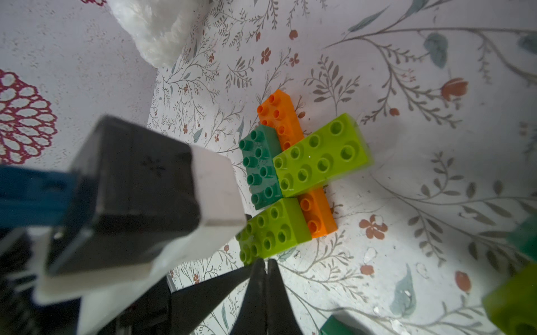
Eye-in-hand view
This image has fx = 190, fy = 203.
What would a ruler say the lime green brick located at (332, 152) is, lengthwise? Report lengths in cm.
6.3 cm
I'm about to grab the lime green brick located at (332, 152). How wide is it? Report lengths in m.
0.032 m
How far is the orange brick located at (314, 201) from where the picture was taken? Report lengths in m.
0.142 m
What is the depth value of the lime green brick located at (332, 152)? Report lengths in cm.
12.1 cm
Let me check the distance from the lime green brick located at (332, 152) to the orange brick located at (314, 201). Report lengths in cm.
4.0 cm
